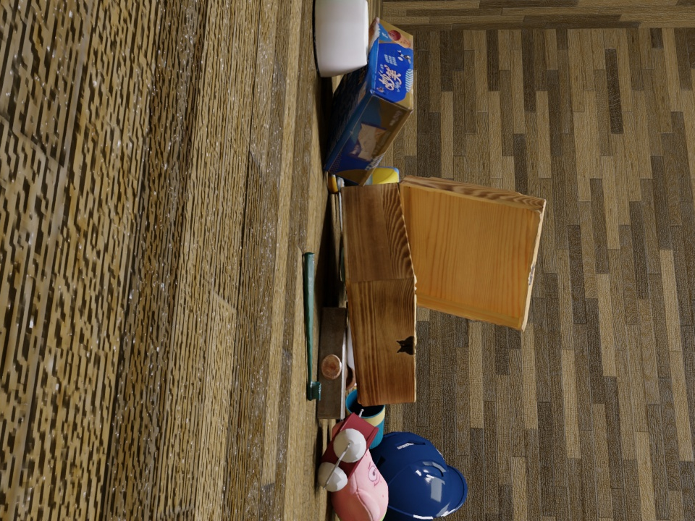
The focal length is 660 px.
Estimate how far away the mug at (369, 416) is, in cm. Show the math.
Edge pixels: (351, 390), (381, 441)
True size across the line of sight ≈ 12.5 cm
Size in the image = √((381 - 351)² + (441 - 390)²) = 59 px
Distance = focal length × true size / size in the image = 660 × 12.5 / 59 = 139.8 cm
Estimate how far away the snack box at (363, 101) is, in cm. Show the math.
Edge pixels: (409, 34), (331, 175)
True size across the line of sight ≈ 23.9 cm
Size in the image = √((409 - 331)² + (175 - 34)²) = 161 px
Distance = focal length × true size / size in the image = 660 × 23.9 / 161 = 98.0 cm
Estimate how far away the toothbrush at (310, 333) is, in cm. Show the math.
Edge pixels: (309, 251), (313, 399)
True size across the line of sight ≈ 17.9 cm
Size in the image = √((313 - 309)² + (399 - 251)²) = 148 px
Distance = focal length × true size / size in the image = 660 × 17.9 / 148 = 79.8 cm
